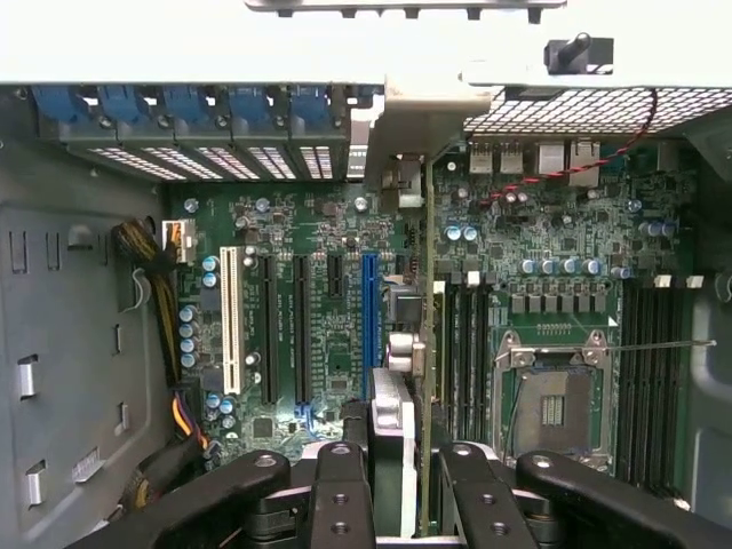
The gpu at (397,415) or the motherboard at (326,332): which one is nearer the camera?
gpu
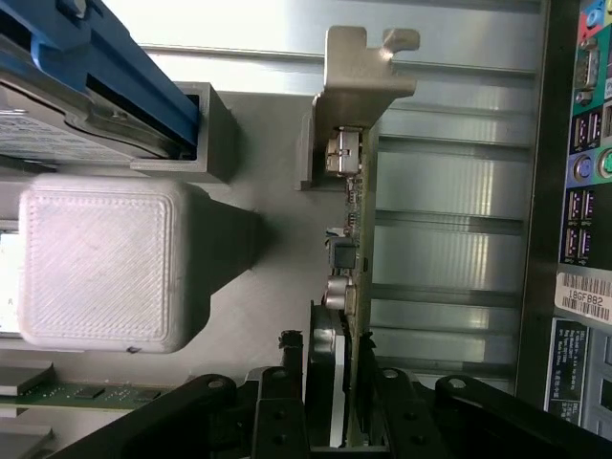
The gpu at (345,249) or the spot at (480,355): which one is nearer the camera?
gpu at (345,249)
